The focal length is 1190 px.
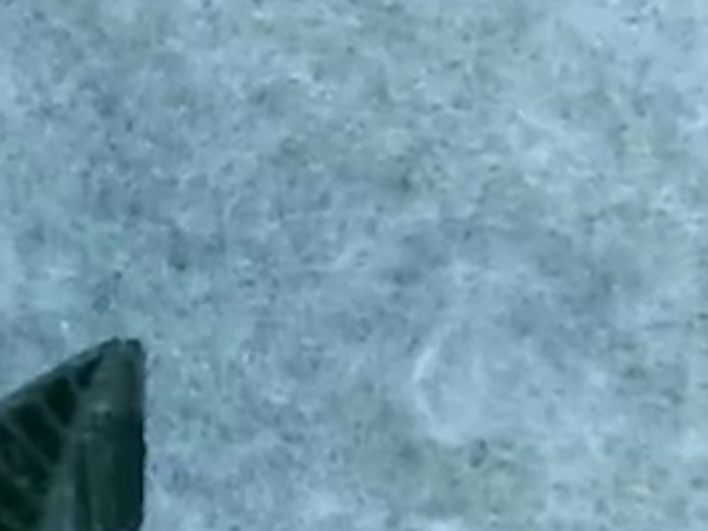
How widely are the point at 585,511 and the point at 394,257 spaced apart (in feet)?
0.119

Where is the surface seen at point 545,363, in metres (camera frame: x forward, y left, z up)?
(0.145, -0.022, -0.011)

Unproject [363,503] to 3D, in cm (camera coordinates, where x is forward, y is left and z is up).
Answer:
(14.1, -0.1, -2.7)

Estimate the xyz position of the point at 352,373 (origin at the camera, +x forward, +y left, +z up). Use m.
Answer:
(0.142, 0.000, -0.013)

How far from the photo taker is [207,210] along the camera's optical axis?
14.0 centimetres

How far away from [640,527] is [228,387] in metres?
0.050

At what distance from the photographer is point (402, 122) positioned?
14.4cm

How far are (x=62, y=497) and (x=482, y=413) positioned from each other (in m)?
0.058

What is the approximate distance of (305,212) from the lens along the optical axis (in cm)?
14.2

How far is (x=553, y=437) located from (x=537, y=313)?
0.014 meters

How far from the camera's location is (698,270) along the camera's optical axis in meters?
0.148

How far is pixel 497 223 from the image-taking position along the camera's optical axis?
0.475 feet

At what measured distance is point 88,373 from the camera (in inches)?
4.57

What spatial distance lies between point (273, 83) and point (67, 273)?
0.033 m

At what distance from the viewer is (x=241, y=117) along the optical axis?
0.141 meters

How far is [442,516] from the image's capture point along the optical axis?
0.142 m

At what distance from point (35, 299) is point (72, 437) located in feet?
0.110

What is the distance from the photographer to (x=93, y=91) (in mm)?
139
